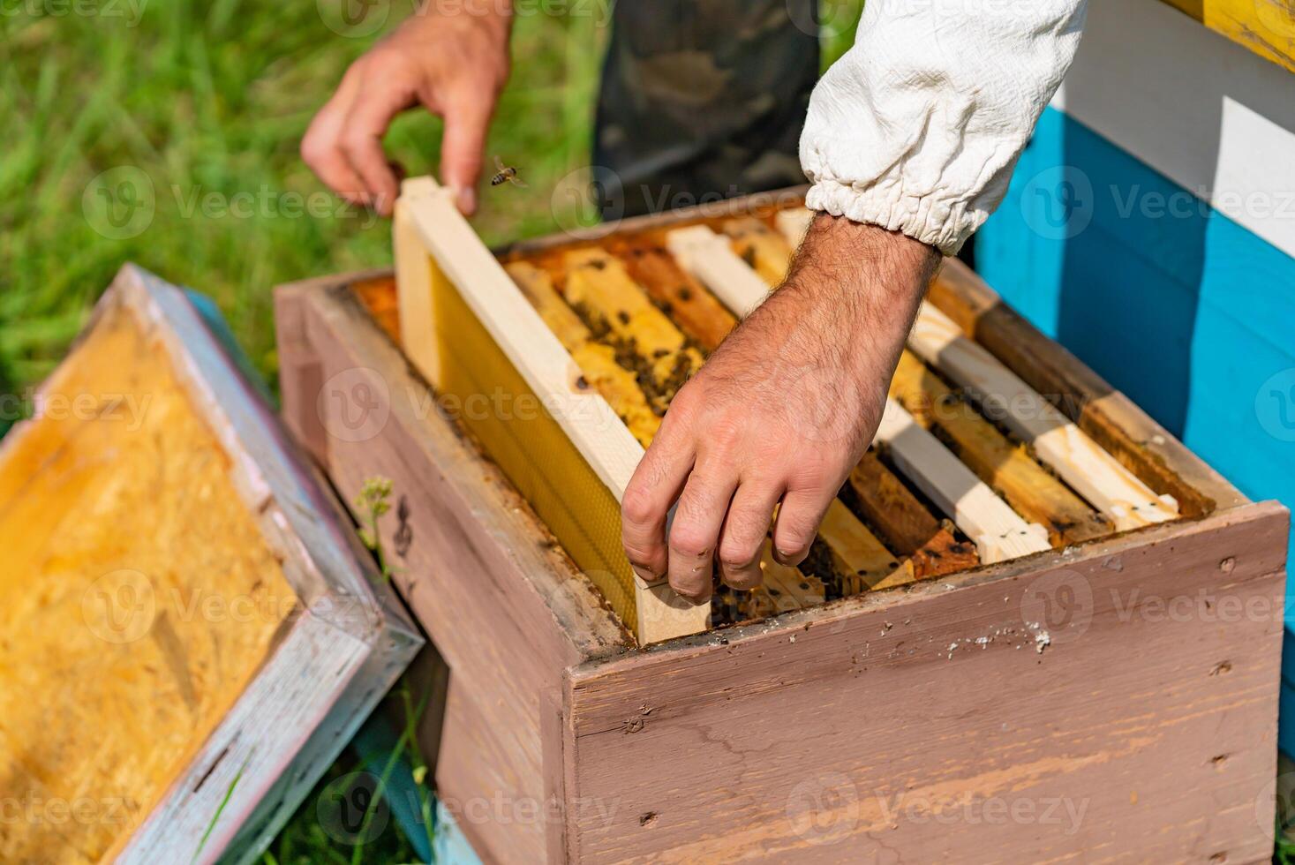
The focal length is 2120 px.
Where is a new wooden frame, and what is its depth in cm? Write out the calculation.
Pixel: (530, 357)
Opposite edges: (402, 185), (704, 628)
Size in the image = √((704 - 402)² + (628 - 185)²) = 536 px
Physical size ≈ 33.7 cm
Depth = focal length · physical size / size in the image = 2120 · 33.7 / 536 = 133.3 cm
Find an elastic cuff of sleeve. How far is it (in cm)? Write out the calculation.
Pixel: (899, 211)
Opposite edges: (809, 191), (974, 229)
Size in the image = √((974 - 809)² + (229 - 191)²) = 169 px
Physical size ≈ 9.0 cm
Depth = focal length · physical size / size in the image = 2120 · 9.0 / 169 = 112.9 cm
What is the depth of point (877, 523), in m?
1.287
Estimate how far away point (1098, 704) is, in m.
1.211
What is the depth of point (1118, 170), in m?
1.414
